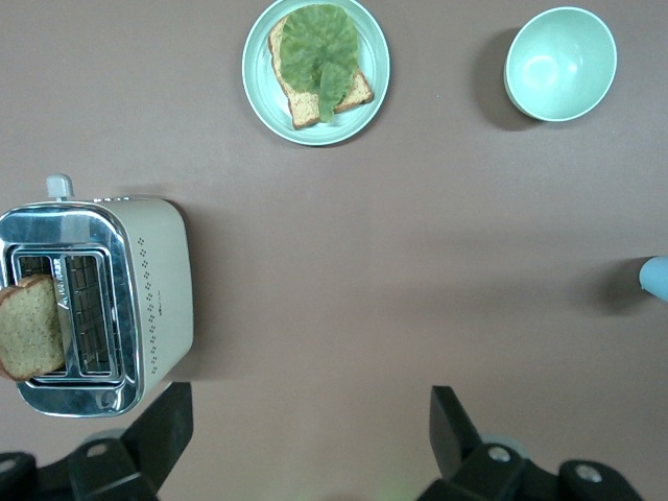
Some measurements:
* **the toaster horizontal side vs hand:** Left
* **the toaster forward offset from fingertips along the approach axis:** 275 mm
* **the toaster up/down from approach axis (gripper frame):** Up: 40 mm
